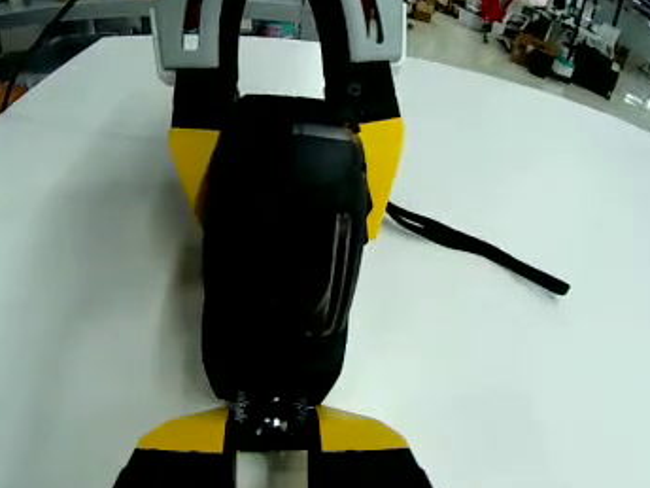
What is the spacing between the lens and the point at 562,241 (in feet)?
0.777

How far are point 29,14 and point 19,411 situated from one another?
3.702 feet

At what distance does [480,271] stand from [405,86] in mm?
254

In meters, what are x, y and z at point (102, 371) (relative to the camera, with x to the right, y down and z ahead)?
(-0.081, 0.049, 0.127)

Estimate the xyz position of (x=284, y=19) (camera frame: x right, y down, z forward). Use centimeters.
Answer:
(-8.4, -52.2, 82.7)

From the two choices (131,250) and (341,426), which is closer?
(341,426)

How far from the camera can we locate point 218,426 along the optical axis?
90 mm

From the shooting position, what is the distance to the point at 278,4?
0.805 m

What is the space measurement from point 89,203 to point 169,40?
0.114 meters

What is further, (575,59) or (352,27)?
(575,59)

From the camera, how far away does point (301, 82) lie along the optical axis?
0.348 meters

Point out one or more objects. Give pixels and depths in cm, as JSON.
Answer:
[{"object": "case", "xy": [274, 248], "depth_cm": 9.9}]

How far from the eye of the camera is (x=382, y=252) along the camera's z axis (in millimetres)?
200

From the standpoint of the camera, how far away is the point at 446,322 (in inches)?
6.84

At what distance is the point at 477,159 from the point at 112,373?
282mm

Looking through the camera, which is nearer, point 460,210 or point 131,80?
point 460,210

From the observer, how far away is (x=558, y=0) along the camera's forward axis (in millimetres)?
3752

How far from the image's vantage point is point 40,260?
0.156 metres
